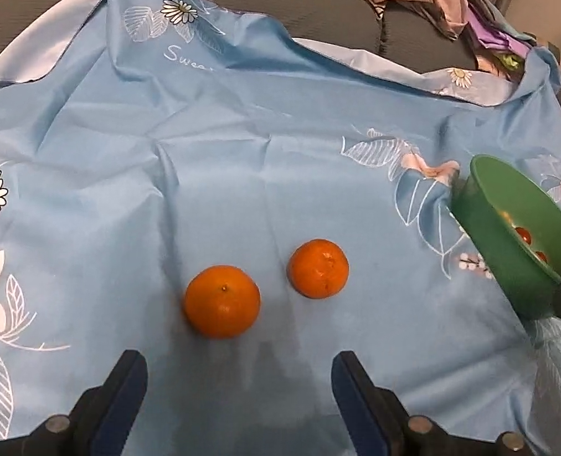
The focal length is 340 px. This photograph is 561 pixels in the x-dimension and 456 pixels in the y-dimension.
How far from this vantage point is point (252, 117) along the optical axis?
389 millimetres

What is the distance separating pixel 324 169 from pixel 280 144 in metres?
0.054

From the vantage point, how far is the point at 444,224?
1.017ft

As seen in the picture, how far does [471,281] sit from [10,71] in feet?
2.239

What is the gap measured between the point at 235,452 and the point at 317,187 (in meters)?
0.252

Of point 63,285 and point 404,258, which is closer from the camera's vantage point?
point 63,285

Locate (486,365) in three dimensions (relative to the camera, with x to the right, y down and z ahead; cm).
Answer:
(16.1, 9.7, 20.8)

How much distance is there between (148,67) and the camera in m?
0.433

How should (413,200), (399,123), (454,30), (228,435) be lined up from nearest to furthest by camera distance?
(228,435) → (413,200) → (399,123) → (454,30)

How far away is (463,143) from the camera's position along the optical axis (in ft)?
1.793

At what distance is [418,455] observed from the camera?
0.200 ft

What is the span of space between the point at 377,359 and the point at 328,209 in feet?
0.488

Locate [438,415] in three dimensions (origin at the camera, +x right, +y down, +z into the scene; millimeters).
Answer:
(108, 117, 180)

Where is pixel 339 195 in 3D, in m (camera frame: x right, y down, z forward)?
(0.059, -0.033, 0.339)

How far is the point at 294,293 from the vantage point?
9.62 inches

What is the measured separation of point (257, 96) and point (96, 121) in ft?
0.718

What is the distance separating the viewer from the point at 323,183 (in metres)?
0.342

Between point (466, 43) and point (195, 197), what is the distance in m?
0.778

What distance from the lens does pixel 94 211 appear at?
231mm

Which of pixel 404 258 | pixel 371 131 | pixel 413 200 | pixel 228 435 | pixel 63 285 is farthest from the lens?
pixel 371 131

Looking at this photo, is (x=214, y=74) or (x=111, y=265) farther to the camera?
(x=214, y=74)

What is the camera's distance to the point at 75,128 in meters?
0.278

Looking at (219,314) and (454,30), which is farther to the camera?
(454,30)
